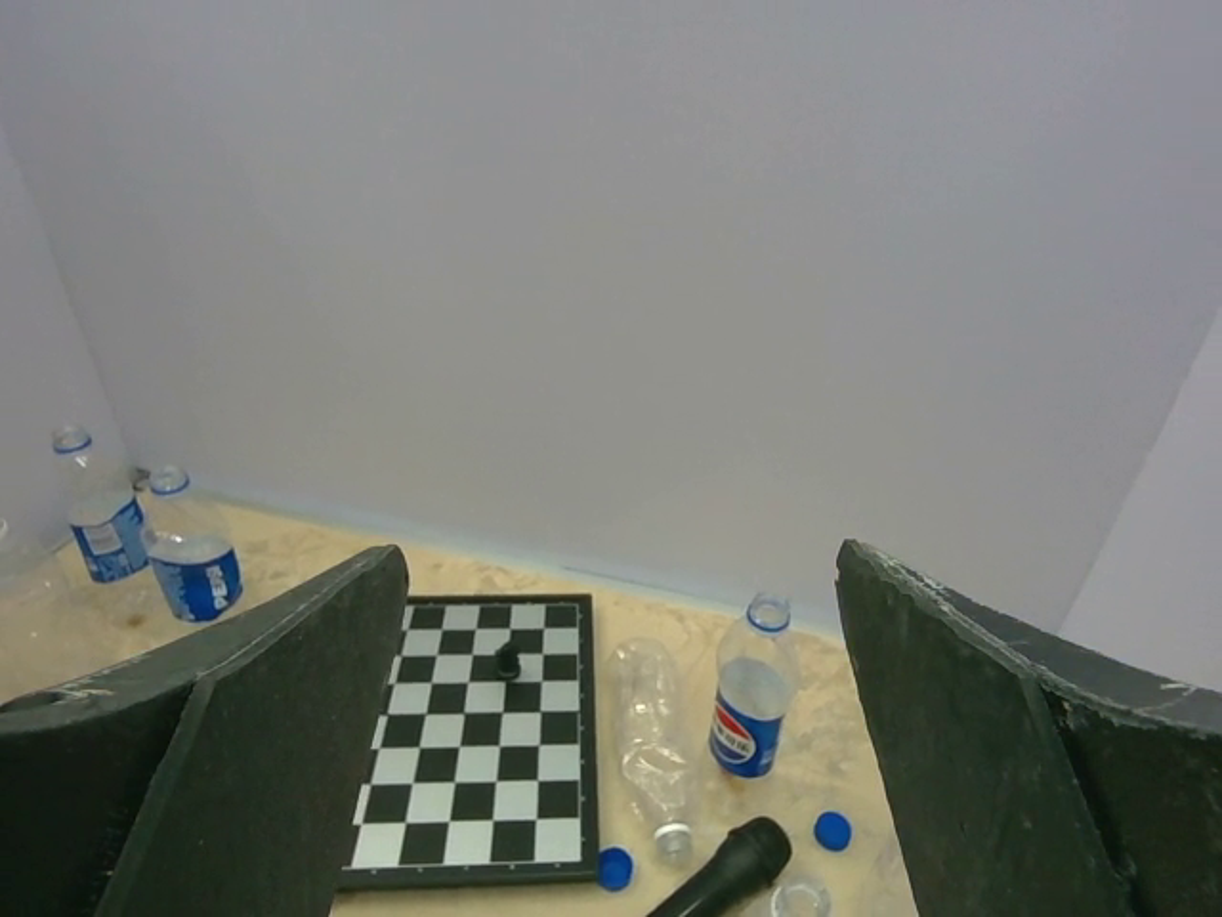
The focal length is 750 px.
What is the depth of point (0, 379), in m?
0.854
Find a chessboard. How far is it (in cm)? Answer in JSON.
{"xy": [478, 793], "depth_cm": 63.4}
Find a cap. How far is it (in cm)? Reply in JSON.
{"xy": [833, 831], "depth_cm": 62.7}
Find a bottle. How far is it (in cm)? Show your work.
Location: (757, 658)
Endpoints: (719, 682), (794, 690)
Span in the image = sqrt((794 - 719)^2 + (690 - 682)^2) = 75 px
Real span: about 5.7 cm
Distance from the camera = focal length * real span / span in the image = 750 * 5.7 / 75 = 57.0 cm
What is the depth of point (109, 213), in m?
0.823
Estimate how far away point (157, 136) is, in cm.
75.5
